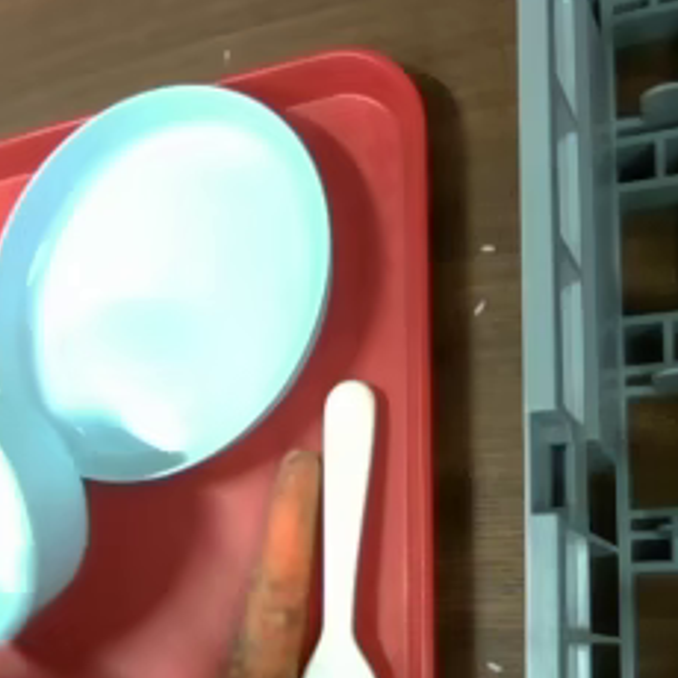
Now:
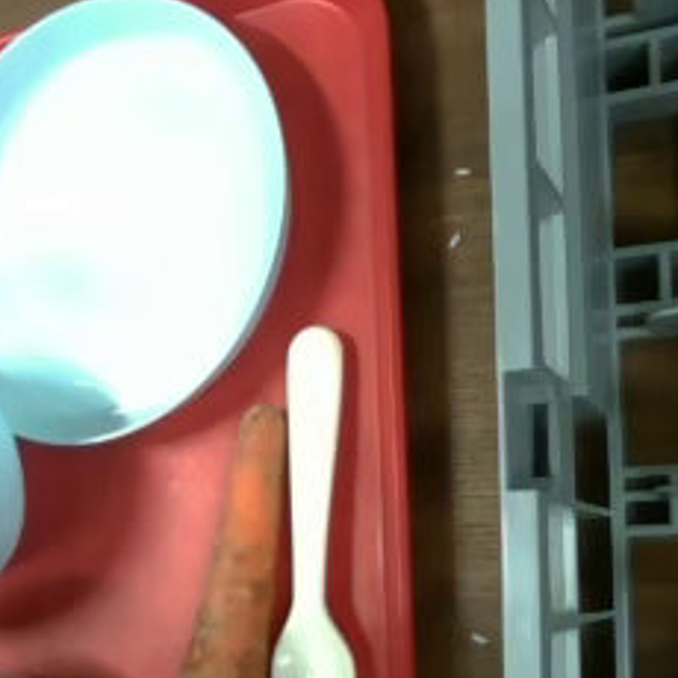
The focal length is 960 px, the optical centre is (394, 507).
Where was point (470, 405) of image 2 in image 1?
[490, 454]
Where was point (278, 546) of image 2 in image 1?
[311, 578]
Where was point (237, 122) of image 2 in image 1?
[285, 201]
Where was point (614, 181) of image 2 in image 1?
[623, 259]
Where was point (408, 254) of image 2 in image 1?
[437, 319]
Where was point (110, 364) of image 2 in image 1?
[151, 412]
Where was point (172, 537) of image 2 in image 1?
[210, 570]
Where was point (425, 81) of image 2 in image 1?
[456, 168]
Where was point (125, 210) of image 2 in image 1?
[179, 274]
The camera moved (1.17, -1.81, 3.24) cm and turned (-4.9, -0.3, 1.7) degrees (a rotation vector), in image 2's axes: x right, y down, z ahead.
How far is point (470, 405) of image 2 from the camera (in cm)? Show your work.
In image 1: (490, 454)
Lens distortion: small
Corrected for the turn = (490, 454) rotated by (4.9, 0.3, -1.7) degrees = (493, 368)
Disparity in y = 368 - 405 = -37 px
Pixels from centre = 368 - 507 = -139 px
Depth = (focal length * move down - pixels from centre * move ahead) / disparity = (960 * (-1.81) - (-139) * 3.24) / (-37) = (-1737.6 - (-450.36)) / (-37) = -1287.24 / (-37) = 34.8 cm
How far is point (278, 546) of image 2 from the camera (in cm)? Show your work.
In image 1: (311, 578)
Lens distortion: small
Corrected for the turn = (311, 578) rotated by (4.9, 0.3, -1.7) degrees = (317, 498)
Disparity in y = 498 - 546 = -48 px
Pixels from centre = 498 - 507 = -9 px
Depth = (focal length * move down - pixels from centre * move ahead) / disparity = (960 * (-1.81) - (-9) * 3.24) / (-48) = (-1737.6 - (-29.16)) / (-48) = -1708.44 / (-48) = 35.6 cm
